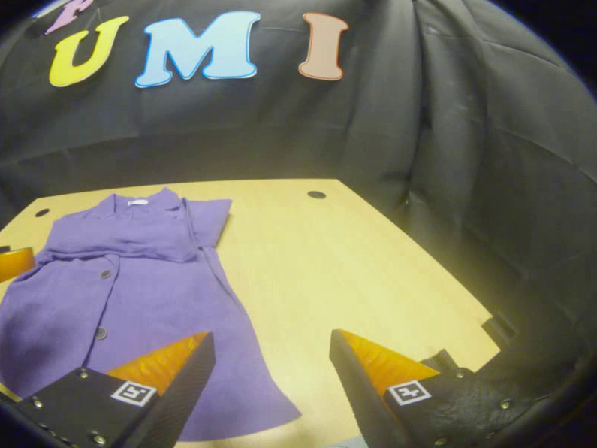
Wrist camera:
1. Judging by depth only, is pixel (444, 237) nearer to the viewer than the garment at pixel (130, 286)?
Nope
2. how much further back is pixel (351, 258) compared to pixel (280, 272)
55 mm
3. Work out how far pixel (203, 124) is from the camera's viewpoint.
601 mm
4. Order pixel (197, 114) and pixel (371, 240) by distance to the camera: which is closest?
Pixel (371, 240)
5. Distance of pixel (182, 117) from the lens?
567 mm
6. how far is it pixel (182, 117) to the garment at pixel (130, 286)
546 mm
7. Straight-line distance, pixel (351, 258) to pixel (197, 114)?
588 mm
